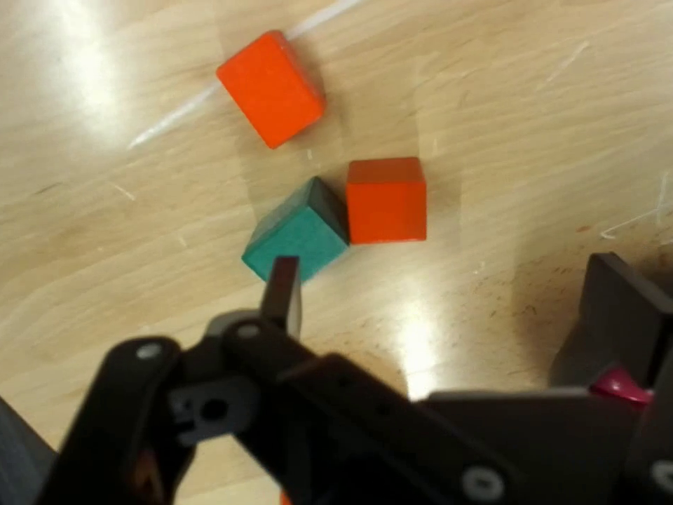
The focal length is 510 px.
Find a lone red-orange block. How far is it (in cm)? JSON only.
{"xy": [272, 92], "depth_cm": 19.9}
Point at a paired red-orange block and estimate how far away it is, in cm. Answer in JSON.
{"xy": [389, 211], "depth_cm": 20.9}
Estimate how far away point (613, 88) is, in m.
0.222
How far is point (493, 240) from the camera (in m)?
0.254
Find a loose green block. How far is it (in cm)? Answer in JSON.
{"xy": [298, 241], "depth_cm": 20.7}
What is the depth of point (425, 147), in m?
0.237
